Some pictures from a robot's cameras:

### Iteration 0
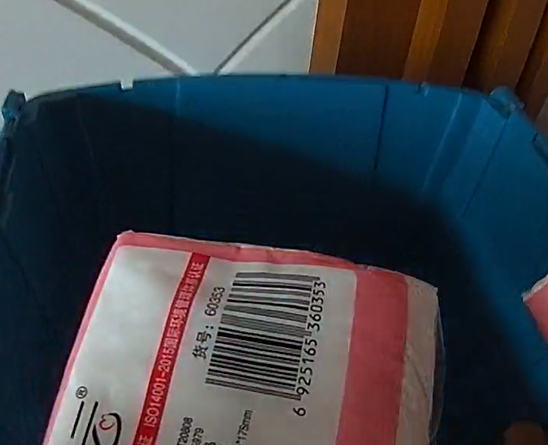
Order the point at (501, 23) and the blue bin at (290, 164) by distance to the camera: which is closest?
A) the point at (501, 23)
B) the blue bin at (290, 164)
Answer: B)
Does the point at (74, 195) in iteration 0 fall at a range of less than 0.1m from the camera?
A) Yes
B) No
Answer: B)

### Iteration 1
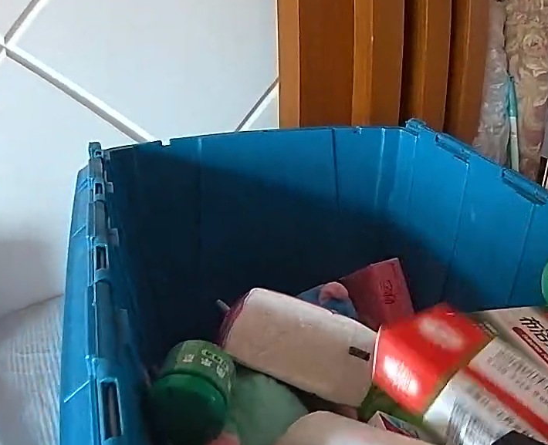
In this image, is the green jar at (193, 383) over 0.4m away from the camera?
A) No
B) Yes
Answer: A)

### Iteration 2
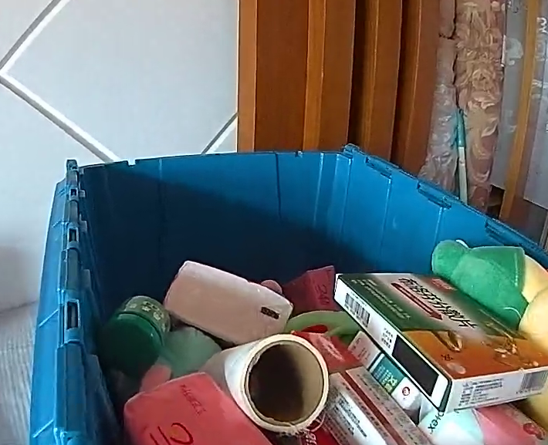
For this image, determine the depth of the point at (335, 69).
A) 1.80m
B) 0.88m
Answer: B)
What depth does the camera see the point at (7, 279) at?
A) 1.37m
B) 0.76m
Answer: B)
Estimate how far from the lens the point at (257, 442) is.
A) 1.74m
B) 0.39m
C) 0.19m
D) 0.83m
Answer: C)
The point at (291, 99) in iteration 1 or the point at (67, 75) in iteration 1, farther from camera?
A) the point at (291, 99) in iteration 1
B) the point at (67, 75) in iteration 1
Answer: A)
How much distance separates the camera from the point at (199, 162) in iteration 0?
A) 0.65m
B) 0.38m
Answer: B)
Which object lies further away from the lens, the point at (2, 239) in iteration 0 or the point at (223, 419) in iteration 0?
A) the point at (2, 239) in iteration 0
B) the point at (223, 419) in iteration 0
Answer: A)
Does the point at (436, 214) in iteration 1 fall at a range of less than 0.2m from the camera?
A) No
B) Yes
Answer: A)
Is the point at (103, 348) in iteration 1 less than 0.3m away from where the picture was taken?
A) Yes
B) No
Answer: A)
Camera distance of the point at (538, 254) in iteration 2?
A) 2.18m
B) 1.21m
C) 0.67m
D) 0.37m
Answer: D)
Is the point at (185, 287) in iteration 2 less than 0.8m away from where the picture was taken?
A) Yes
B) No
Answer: A)
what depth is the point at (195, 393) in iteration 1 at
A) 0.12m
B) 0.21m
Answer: B)
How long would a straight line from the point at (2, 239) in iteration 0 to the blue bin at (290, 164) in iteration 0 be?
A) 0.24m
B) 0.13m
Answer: A)
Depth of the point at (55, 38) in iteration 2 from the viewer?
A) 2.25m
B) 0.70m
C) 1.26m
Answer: B)
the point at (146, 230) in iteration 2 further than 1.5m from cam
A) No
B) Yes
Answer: A)
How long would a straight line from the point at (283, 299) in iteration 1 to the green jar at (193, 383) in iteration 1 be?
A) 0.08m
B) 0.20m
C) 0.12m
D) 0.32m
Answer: A)
